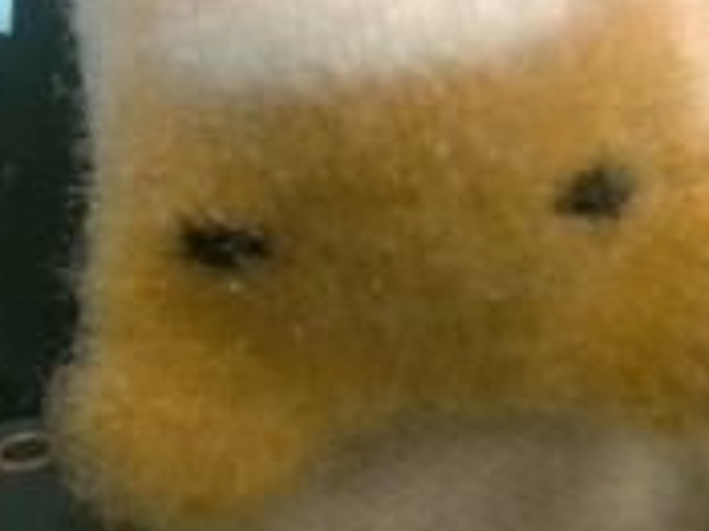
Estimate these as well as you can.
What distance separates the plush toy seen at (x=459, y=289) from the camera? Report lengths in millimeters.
60 millimeters
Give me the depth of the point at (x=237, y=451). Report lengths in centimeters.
6.4 centimeters
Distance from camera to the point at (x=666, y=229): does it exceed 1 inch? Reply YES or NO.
YES
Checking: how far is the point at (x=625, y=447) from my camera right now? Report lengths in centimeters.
6.4 centimeters
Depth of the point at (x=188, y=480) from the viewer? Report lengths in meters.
0.064 meters
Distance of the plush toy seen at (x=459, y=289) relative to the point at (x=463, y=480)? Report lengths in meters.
0.015 meters
